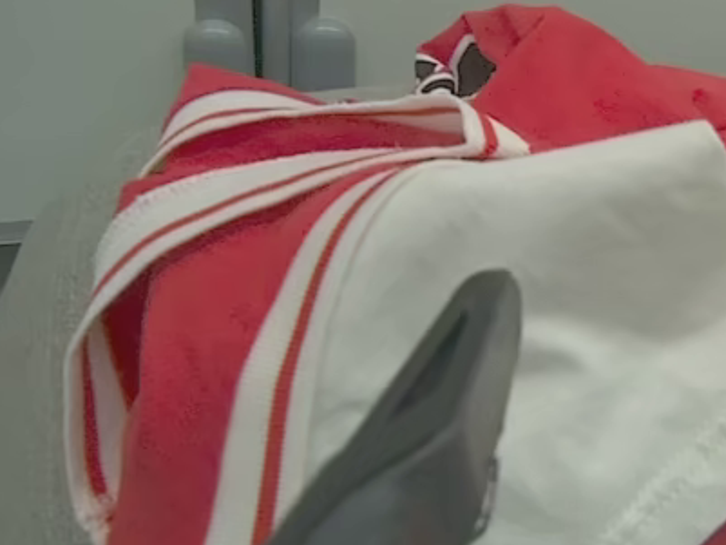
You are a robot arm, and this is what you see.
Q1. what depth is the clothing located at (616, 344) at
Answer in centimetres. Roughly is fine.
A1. 18 cm from the camera.

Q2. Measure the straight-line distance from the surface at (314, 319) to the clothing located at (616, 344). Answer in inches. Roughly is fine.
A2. Around 2 in, point to point.

